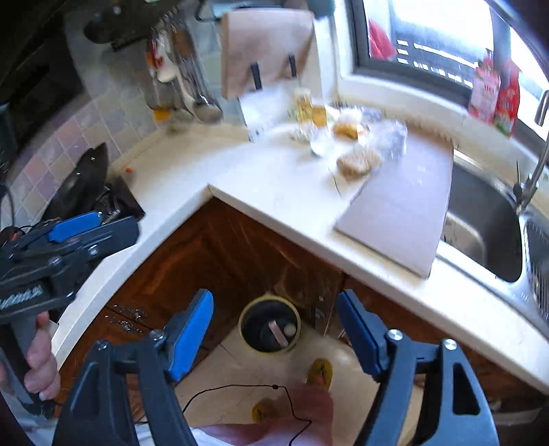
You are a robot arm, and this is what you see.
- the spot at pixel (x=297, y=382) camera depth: 777 millimeters
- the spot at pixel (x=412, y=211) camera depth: 304 millimeters
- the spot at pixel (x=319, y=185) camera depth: 387 millimeters
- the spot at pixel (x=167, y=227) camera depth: 422 millimeters
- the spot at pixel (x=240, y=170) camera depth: 463 millimeters
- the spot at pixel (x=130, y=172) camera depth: 630 millimeters
